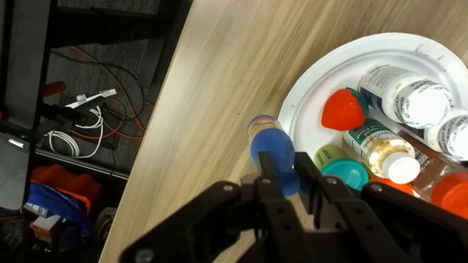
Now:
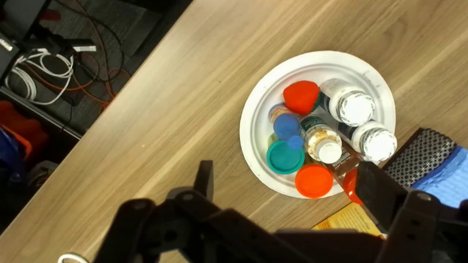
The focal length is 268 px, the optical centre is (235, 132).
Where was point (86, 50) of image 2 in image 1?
[108, 96]
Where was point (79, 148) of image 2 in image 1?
[117, 223]
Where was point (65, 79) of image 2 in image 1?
[99, 127]
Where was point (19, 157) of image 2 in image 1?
[82, 213]
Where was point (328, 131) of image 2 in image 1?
[392, 141]
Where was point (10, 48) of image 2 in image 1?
[21, 145]
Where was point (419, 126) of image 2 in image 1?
out of view
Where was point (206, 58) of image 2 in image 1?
[216, 93]
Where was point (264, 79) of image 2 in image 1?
[289, 97]
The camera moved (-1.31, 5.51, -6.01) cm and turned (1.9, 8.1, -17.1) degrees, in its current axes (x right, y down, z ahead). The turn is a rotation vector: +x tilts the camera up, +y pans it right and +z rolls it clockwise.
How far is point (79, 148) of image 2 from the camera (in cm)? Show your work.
Same point in image 1: (117, 223)
Lens distortion: small
With the camera's turn undone = (117, 223) rotated by (-1.9, -8.1, 17.1) degrees = (41, 193)
Shift in y = 193 - 148 = 45 px
Pixels from centre = 193 - 132 = 61 px
Depth = (focal length · move down - pixels from centre · move ahead) / shift = (268 · 5.51 - 61 · (-6.01)) / 45 = (1476.68 - (-366.61)) / 45 = 1843.29 / 45 = 41.0 cm
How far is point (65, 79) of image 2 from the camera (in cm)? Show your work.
Same point in image 1: (99, 127)
Lens distortion: small
With the camera's turn undone = (99, 127) rotated by (-1.9, -8.1, 17.1) degrees = (55, 87)
Shift in x = 55 - 65 = -10 px
Pixels from centre = 55 - 235 = -180 px
Depth = (focal length · move right - pixels from centre · move ahead) / shift = (268 · (-1.31) - (-180) · (-6.01)) / (-10) = (-351.08 - 1081.8) / (-10) = -1432.88 / (-10) = 143.3 cm
